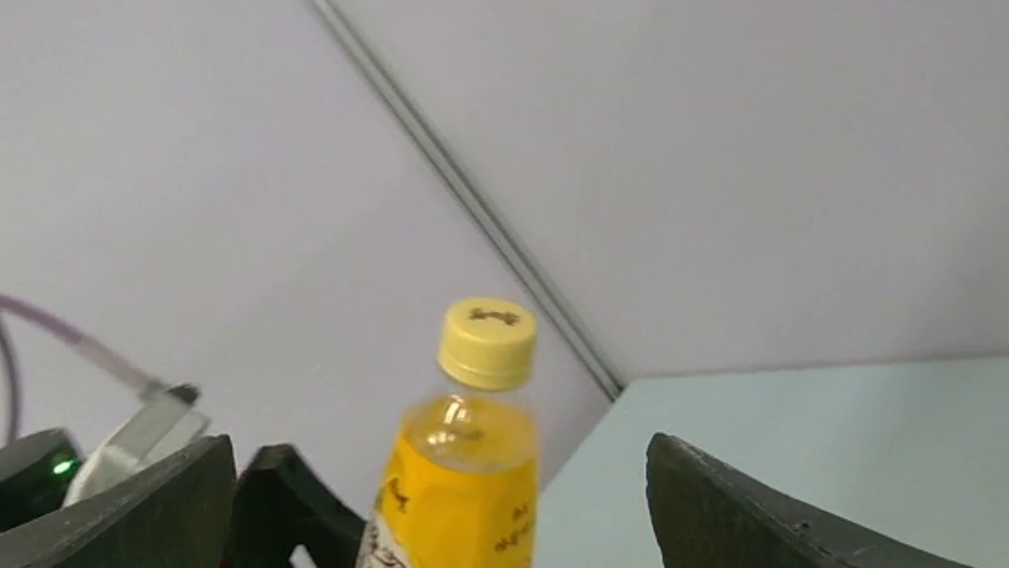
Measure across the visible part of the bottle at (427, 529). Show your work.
Actual size ~ 6.1 cm
Edges: (371, 519), (532, 548)
Size in pixels = sqrt((532 - 371)**2 + (548 - 519)**2) = 164 px
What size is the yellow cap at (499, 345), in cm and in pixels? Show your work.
Actual size ~ 3.0 cm
Edges: (443, 337), (534, 351)
Size in pixels = sqrt((534 - 443)**2 + (351 - 337)**2) = 92 px
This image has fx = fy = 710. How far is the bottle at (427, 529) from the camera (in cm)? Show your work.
Depth = focal length * actual size / size in pixels = 710 * 6.1 / 164 = 26.4 cm
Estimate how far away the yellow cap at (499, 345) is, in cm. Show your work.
Depth = focal length * actual size / size in pixels = 710 * 3.0 / 92 = 23.2 cm
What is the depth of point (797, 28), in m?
0.56
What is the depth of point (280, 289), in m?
0.88
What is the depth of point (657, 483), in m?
0.14
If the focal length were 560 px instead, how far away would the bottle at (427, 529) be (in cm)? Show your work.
Depth = focal length * actual size / size in pixels = 560 * 6.1 / 164 = 20.8 cm
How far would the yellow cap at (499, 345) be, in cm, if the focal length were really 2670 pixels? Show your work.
Depth = focal length * actual size / size in pixels = 2670 * 3.0 / 92 = 87.1 cm
